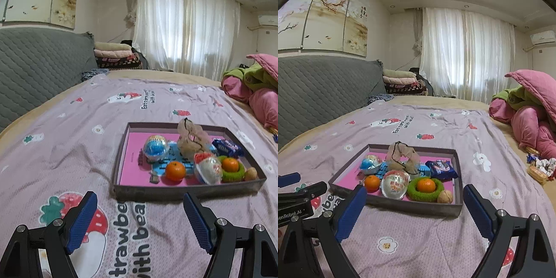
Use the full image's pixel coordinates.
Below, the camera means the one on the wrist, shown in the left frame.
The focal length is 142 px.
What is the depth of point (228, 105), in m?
0.629
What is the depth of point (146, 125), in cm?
38.8
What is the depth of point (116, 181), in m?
0.222
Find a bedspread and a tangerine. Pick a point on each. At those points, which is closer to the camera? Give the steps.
Bedspread: at (52, 159), depth ≈ 28.8 cm
Tangerine: at (175, 171), depth ≈ 24.0 cm
Depths: 24.0 < 28.8
Answer: tangerine
